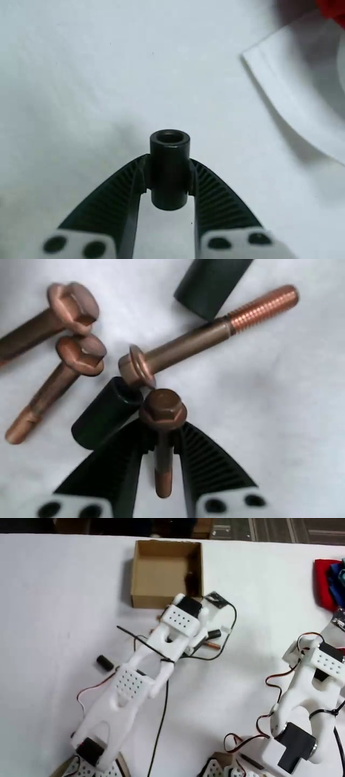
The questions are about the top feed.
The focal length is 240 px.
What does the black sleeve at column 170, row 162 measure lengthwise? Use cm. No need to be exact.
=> Around 4 cm long.
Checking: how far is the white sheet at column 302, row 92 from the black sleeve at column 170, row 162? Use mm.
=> Somewhere around 101 mm.
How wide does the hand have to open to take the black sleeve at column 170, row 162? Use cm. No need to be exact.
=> roughly 2 cm
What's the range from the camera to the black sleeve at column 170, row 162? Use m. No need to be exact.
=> I'd say 0.12 m.
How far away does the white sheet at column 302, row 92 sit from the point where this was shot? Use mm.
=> The camera is 158 mm from the white sheet at column 302, row 92.
